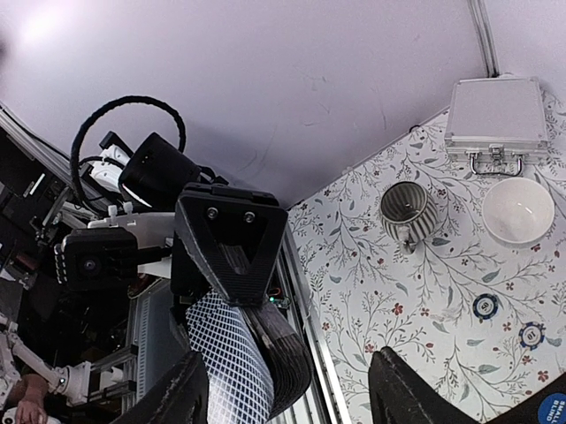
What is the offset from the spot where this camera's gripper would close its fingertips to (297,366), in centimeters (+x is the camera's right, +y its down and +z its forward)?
(0.3, 0.4, 0.5)

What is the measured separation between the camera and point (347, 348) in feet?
1.471

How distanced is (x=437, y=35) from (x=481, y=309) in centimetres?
60.0

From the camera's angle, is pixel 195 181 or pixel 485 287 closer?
pixel 195 181

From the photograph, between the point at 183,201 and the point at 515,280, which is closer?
the point at 183,201

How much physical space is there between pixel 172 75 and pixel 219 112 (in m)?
0.130

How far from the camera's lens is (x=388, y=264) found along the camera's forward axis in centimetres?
49.9

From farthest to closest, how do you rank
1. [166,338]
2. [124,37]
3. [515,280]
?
[166,338], [124,37], [515,280]

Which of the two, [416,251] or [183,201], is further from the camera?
[416,251]

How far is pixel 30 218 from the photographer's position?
8.660 ft

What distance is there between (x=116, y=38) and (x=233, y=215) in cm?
54.0

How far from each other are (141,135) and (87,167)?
0.740 ft

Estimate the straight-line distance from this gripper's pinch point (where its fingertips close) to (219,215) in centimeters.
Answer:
9.4

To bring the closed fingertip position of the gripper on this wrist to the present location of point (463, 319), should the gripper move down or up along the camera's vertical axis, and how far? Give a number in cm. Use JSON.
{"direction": "down", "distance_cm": 10.8}

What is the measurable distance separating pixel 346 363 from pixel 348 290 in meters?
0.132

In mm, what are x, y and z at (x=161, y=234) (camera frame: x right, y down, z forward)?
(-83, 16, 193)

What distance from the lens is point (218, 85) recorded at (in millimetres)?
573

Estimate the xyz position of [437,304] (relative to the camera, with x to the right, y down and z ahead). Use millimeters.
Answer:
(235, 145, 408)

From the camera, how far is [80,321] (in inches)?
86.20

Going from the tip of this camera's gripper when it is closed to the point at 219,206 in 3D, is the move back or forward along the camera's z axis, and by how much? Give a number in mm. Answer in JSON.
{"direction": "forward", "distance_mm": 70}

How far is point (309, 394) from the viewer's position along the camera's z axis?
0.431m

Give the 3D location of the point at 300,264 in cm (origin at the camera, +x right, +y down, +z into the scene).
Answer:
(3.3, 11.1, 61.2)

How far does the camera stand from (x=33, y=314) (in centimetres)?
175.3

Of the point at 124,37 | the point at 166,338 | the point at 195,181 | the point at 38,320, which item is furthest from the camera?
the point at 38,320

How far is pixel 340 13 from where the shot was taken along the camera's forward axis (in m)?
0.516

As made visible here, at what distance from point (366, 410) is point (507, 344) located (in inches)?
8.81

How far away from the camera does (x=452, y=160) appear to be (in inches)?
21.21
